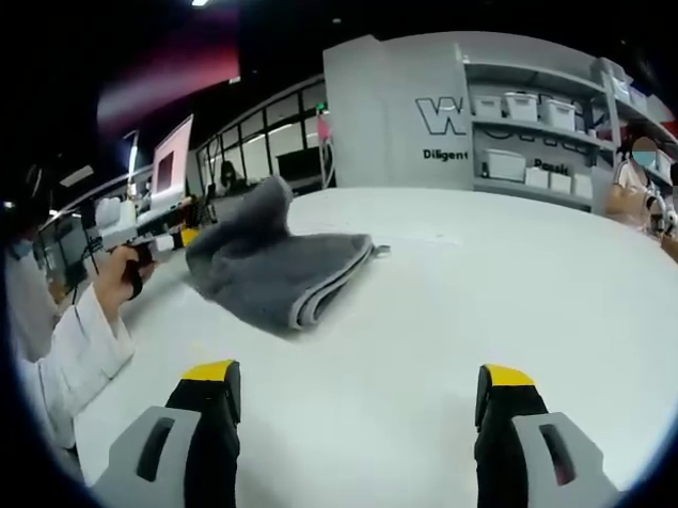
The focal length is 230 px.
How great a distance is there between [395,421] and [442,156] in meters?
2.661

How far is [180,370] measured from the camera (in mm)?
152

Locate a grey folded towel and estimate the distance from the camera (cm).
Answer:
[282, 265], 26.3 cm

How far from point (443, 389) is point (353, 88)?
306.3 centimetres

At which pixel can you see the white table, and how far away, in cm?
(447,319), 18.1 cm

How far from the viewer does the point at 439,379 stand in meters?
0.127

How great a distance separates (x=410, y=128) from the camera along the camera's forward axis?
223.6cm

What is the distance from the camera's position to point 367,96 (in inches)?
88.89

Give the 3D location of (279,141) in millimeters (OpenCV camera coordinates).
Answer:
(-1200, -2225, 3957)

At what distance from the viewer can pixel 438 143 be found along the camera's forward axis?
2153 mm

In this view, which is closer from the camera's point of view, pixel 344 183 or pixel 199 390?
pixel 199 390

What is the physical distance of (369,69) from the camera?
2.074m

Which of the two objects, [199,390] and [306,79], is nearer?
[199,390]

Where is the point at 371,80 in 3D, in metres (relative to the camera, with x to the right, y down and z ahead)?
(0.349, -2.134, 2.141)

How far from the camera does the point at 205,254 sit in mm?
302

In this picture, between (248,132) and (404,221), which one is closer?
(404,221)

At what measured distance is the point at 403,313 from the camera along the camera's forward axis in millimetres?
201

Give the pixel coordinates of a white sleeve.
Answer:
(73, 349)

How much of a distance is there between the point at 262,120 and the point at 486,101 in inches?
164.88

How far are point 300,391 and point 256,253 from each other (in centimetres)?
21.4
